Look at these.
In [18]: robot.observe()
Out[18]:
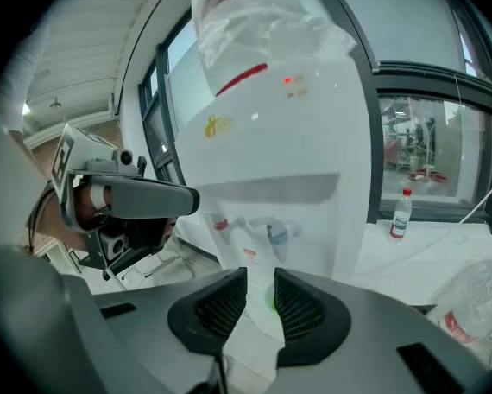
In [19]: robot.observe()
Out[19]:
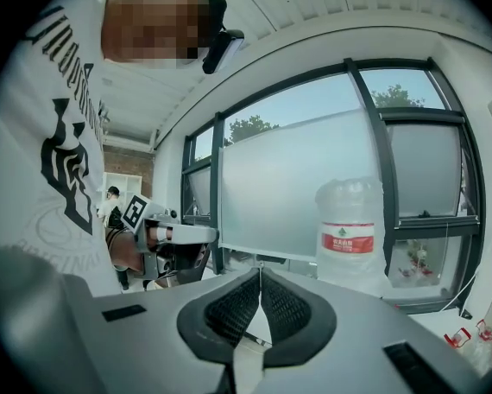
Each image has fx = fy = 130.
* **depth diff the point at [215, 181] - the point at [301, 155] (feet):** 2.0
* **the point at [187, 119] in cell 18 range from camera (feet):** 3.8
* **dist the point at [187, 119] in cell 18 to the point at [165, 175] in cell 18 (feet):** 3.7
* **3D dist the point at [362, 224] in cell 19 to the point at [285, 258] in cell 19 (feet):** 3.1
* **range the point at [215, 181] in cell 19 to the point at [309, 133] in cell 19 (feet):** 3.9
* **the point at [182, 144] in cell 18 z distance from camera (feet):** 0.8
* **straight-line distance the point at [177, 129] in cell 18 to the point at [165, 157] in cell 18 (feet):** 1.7
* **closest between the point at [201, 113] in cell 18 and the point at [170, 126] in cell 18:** point at [201, 113] in cell 18
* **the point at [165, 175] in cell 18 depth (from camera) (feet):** 6.4
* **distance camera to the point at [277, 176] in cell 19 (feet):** 3.8
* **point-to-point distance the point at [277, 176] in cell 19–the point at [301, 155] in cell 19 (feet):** 0.9
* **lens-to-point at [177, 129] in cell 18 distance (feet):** 4.4
